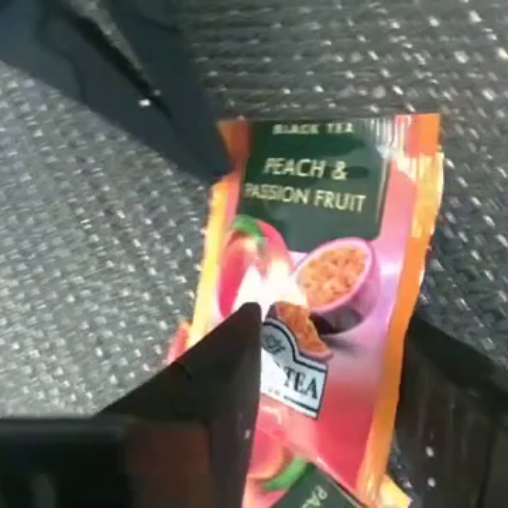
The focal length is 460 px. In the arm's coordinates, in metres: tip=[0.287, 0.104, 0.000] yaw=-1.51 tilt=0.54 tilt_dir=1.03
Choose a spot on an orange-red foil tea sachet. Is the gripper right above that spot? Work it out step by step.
Orange-red foil tea sachet: pixel (326, 199)
Going straight down, the gripper lands at: (327, 332)
Gap right in the image ≈ 0.001 m
Gap up in the image ≈ 0.031 m
Image right, in the arm's axes = (cos(yaw), sin(yaw)) = (cos(-1.51), sin(-1.51)) = (0.061, -0.998)
Image up, in the arm's axes = (-sin(yaw), cos(yaw)) = (0.998, 0.061)
Move = gap right · image right + gap up · image up = 0.001 · (0.061, -0.998) + 0.031 · (0.998, 0.061) = (0.031, 0.001) m
Goal = tip + move = (0.287, 0.104) + (0.031, 0.001) = (0.318, 0.105) m
Distance to move = √(0.031² + 0.001²) = 0.031 m
Lined up (within 0.02 m)? 0.031 ≥ 0.02, so no
